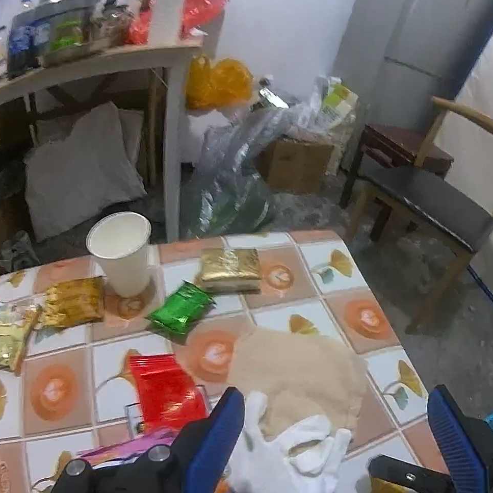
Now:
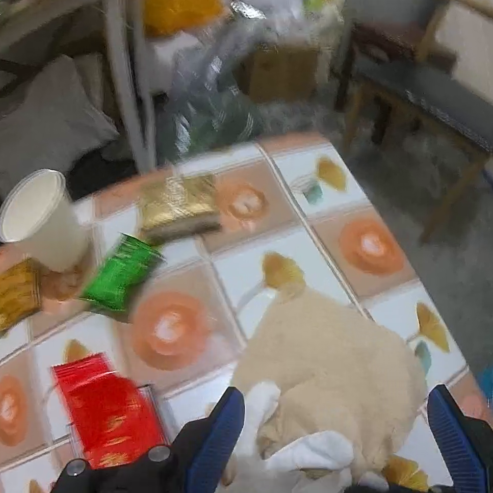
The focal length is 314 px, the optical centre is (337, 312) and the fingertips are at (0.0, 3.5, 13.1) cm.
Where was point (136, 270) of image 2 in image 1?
[195, 308]
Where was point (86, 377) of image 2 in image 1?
[159, 368]
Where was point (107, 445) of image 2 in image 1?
[165, 421]
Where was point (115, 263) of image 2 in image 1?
[179, 298]
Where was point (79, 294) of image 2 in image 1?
[144, 315]
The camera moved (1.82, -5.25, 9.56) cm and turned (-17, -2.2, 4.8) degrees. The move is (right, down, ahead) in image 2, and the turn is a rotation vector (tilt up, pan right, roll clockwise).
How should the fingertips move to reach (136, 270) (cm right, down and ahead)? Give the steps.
Match in image 1: (195, 308)
Lens distortion: too large to triangulate
Estimated depth ≈ 21.8 cm
Right of the camera ≈ -16.5 cm
Down from the camera ≈ -3.4 cm
Offset = (right, down, depth) − fingertips = (-16.5, -3.4, 21.8) − (0.0, 3.5, 13.1) = (-16.5, -6.9, 8.7) cm
Would closing now pinch that exact spot? no
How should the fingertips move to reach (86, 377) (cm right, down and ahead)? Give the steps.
Match in image 1: (159, 368)
Lens distortion: too large to triangulate
Estimated depth ≈ 14.2 cm
Right of the camera ≈ -15.2 cm
Down from the camera ≈ 3.9 cm
Offset = (right, down, depth) − fingertips = (-15.2, 3.9, 14.2) − (0.0, 3.5, 13.1) = (-15.2, 0.4, 1.1) cm
Would closing now pinch that exact spot? no
